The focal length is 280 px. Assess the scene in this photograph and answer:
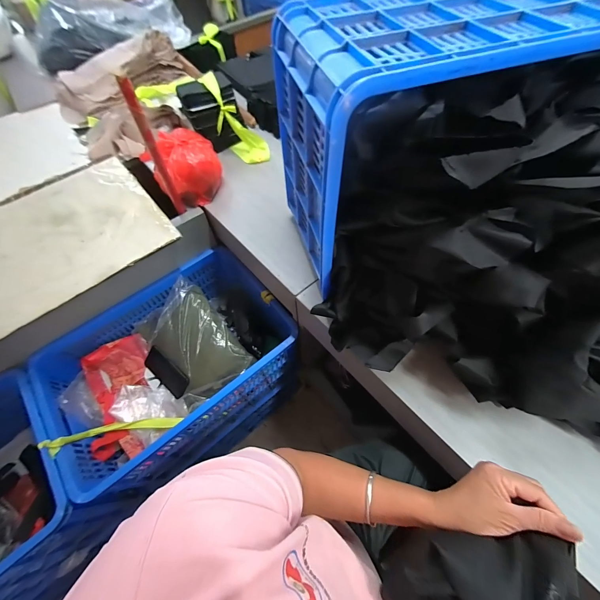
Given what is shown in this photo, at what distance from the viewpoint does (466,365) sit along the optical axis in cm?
45.5

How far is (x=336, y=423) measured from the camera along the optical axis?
110.0cm

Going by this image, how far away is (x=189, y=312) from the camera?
32.74 inches

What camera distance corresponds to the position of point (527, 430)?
0.48m

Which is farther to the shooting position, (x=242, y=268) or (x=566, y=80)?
(x=242, y=268)

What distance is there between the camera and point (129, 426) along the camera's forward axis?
76.0 centimetres

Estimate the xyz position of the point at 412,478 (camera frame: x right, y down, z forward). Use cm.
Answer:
(22.1, 35.1, 55.1)

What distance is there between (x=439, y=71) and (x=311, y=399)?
110.1 centimetres

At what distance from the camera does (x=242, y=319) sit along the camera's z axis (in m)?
0.90

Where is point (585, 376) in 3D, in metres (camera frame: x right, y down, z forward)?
(0.351, 0.094, 0.343)

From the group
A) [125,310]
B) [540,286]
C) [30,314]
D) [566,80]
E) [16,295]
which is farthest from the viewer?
[125,310]

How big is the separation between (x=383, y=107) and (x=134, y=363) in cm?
89.8

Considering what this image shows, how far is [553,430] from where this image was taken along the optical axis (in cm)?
47.6

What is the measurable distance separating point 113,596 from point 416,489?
331 mm

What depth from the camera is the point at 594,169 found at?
13.03 inches

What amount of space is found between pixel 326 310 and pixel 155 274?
0.57m

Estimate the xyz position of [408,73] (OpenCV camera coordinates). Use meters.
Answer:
(0.107, -0.224, 0.277)

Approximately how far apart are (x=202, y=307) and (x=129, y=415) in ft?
1.16

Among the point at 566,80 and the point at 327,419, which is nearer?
the point at 566,80

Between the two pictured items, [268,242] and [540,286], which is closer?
[540,286]

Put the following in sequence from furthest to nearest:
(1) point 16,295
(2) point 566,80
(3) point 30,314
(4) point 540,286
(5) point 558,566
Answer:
(1) point 16,295
(3) point 30,314
(2) point 566,80
(4) point 540,286
(5) point 558,566

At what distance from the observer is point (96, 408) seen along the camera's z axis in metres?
0.77

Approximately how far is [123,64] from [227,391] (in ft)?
4.07
